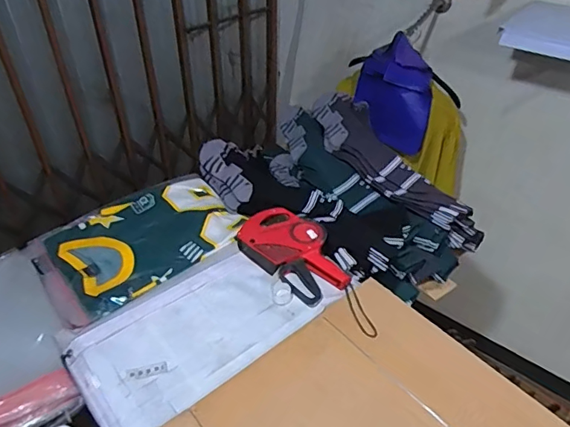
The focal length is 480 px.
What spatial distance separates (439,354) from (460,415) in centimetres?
10.0

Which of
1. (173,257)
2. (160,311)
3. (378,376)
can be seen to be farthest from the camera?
(173,257)

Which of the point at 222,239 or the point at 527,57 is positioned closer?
the point at 222,239

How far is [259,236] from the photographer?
0.903 m

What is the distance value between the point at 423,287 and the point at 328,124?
48.9cm

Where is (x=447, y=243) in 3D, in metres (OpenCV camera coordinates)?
(0.357, 0.066, 1.063)

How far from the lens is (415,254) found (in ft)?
3.440

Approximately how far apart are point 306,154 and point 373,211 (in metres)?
0.228

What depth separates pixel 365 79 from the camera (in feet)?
4.998

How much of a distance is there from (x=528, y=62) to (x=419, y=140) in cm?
43.7

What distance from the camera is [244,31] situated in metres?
2.208

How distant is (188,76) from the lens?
6.827 feet

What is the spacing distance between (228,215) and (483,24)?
3.710 feet

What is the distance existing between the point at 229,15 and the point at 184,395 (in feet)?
5.949

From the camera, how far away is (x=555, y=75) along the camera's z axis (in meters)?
1.515

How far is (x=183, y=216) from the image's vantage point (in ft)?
3.360

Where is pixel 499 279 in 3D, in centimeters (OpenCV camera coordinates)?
(81.6, 25.2, 184.3)

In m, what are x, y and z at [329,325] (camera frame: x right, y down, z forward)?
(0.074, 0.184, 0.794)

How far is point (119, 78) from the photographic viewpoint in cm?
188.7

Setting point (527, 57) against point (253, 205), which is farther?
point (527, 57)

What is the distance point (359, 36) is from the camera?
1819 mm

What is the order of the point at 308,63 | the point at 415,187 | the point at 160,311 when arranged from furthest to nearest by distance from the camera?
the point at 308,63 > the point at 415,187 > the point at 160,311

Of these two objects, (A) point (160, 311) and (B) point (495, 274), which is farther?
(B) point (495, 274)
